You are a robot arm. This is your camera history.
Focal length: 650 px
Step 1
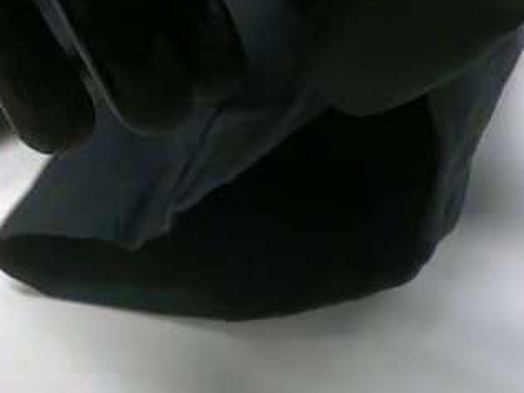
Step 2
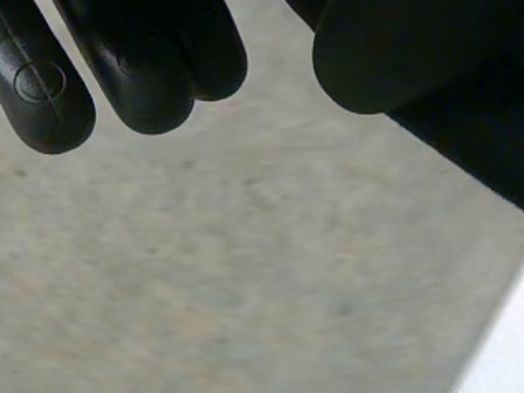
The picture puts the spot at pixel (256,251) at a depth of 512mm.
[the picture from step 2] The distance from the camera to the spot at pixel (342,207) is 511mm.
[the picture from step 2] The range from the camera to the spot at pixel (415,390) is 514mm.
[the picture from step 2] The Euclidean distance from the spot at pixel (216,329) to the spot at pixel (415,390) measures 158mm.
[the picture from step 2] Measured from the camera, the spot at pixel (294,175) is 510mm away.
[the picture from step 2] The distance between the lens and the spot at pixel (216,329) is 514mm.
